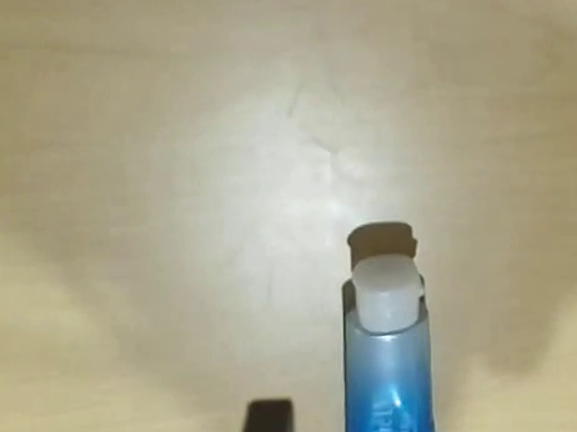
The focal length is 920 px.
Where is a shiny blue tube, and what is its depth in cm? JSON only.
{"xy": [384, 356], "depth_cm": 44.4}
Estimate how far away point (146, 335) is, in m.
0.448
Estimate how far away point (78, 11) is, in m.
0.345
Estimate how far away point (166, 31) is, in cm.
35.4
